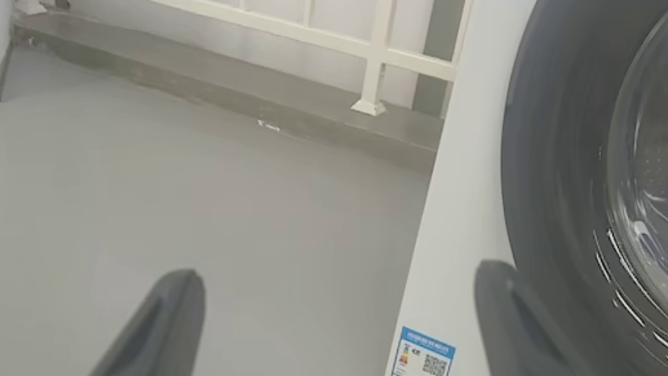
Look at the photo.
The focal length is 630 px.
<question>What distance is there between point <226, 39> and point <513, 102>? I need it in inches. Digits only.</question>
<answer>51</answer>
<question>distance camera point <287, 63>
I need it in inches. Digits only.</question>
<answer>67</answer>
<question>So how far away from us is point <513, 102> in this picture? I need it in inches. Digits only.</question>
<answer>23</answer>
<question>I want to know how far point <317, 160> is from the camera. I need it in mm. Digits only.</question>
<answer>1509</answer>
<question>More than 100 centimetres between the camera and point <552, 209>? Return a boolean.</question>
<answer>False</answer>
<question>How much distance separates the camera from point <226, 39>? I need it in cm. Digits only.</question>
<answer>175</answer>
